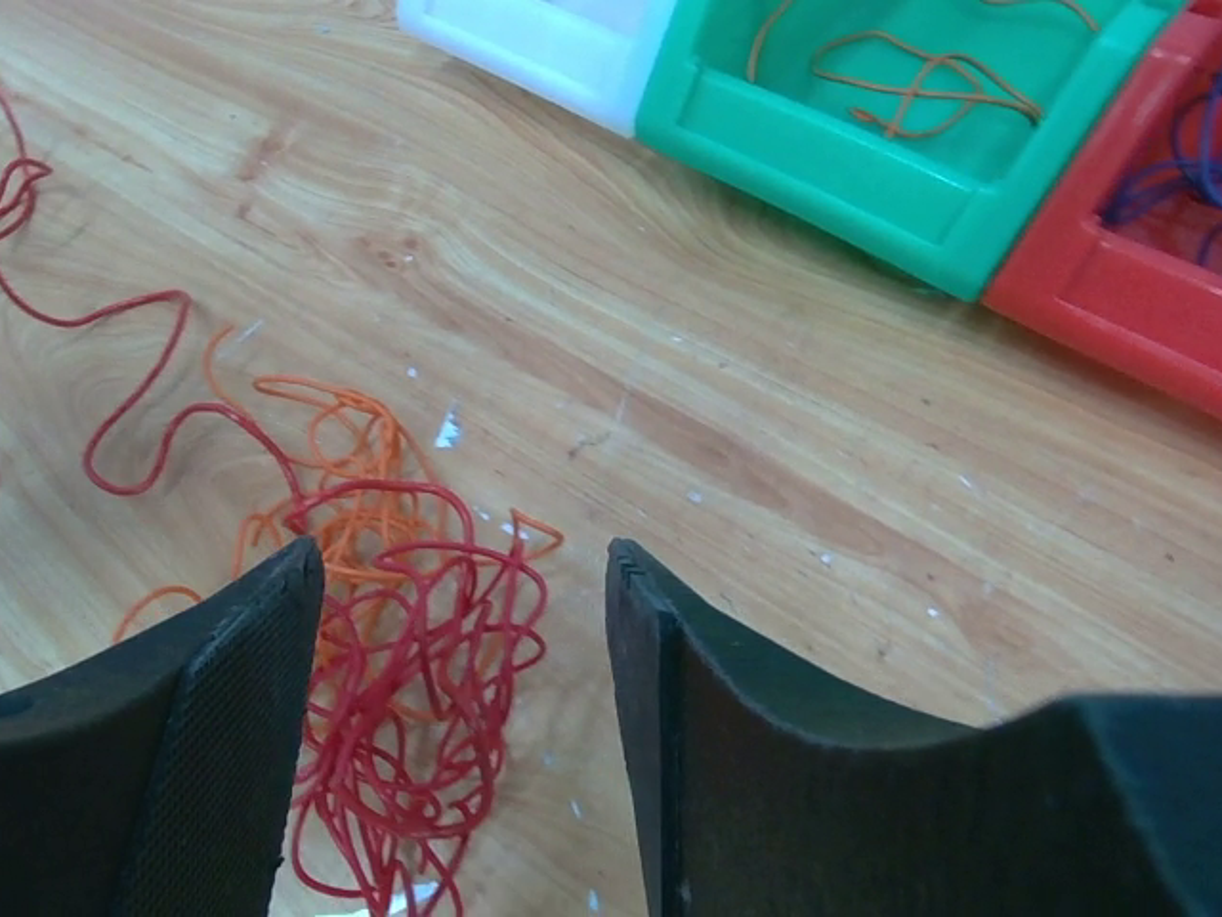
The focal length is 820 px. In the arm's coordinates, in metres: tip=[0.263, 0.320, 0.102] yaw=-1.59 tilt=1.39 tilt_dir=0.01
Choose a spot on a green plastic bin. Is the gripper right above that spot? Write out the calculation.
Green plastic bin: at (930, 201)
Going straight down, the gripper lands at: (536, 685)
Offset right in the image: about 0.120 m
Offset up in the image: about 0.115 m
Image right, in the arm's axes = (cos(yaw), sin(yaw)) = (cos(-1.59), sin(-1.59)) = (-0.019, -1.000)
Image up, in the arm's axes = (-sin(yaw), cos(yaw)) = (1.000, -0.019)
Move = offset right * image right + offset up * image up = 0.120 * (-0.019, -1.000) + 0.115 * (1.000, -0.019) = (0.113, -0.122) m
Target = tip + move = (0.263, 0.320) + (0.113, -0.122) = (0.376, 0.198) m
Distance to move = sqrt(0.113^2 + (-0.122)^2) = 0.166 m
Lined up (within 0.02 m)? 0.166 >= 0.02, so no
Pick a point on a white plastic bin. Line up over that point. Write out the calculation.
White plastic bin: at (569, 48)
Going straight down, the gripper lands at: (536, 685)
Offset right in the image: about 0.023 m
Offset up in the image: about 0.205 m
Image right, in the arm's axes = (cos(yaw), sin(yaw)) = (cos(-1.59), sin(-1.59)) = (-0.019, -1.000)
Image up, in the arm's axes = (-sin(yaw), cos(yaw)) = (1.000, -0.019)
Move = offset right * image right + offset up * image up = 0.023 * (-0.019, -1.000) + 0.205 * (1.000, -0.019) = (0.205, -0.027) m
Target = tip + move = (0.263, 0.320) + (0.205, -0.027) = (0.468, 0.293) m
Distance to move = sqrt(0.205^2 + (-0.027)^2) = 0.207 m
Lined up before the move (within 0.02 m)? 0.207 >= 0.02, so no
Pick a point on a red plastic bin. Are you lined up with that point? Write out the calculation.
Red plastic bin: at (1144, 310)
Going straight down, the gripper lands at: (536, 685)
Offset right in the image: about 0.161 m
Offset up in the image: about 0.074 m
Image right, in the arm's axes = (cos(yaw), sin(yaw)) = (cos(-1.59), sin(-1.59)) = (-0.019, -1.000)
Image up, in the arm's axes = (-sin(yaw), cos(yaw)) = (1.000, -0.019)
Move = offset right * image right + offset up * image up = 0.161 * (-0.019, -1.000) + 0.074 * (1.000, -0.019) = (0.071, -0.162) m
Target = tip + move = (0.263, 0.320) + (0.071, -0.162) = (0.334, 0.158) m
Distance to move = sqrt(0.071^2 + (-0.162)^2) = 0.177 m
Lined up (within 0.02 m)? 0.177 >= 0.02, so no
